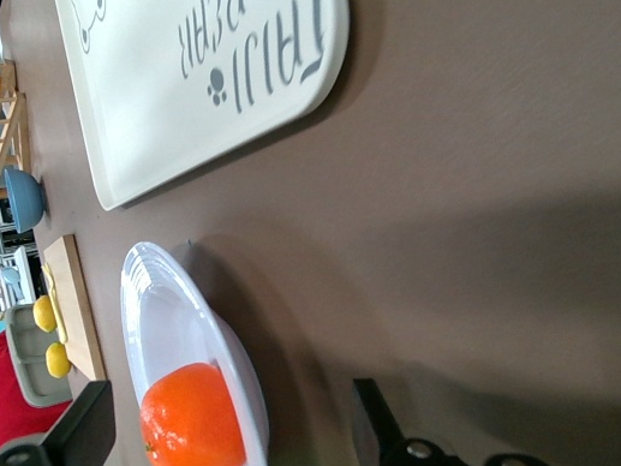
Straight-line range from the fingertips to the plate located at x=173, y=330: 19.4 centimeters.
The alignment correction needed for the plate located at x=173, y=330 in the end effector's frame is 5.5 centimeters left and 4.3 centimeters down.
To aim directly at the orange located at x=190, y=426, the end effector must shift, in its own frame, down.
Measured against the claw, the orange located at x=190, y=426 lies left.
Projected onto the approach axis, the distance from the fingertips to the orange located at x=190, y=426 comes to 8.8 centimeters.
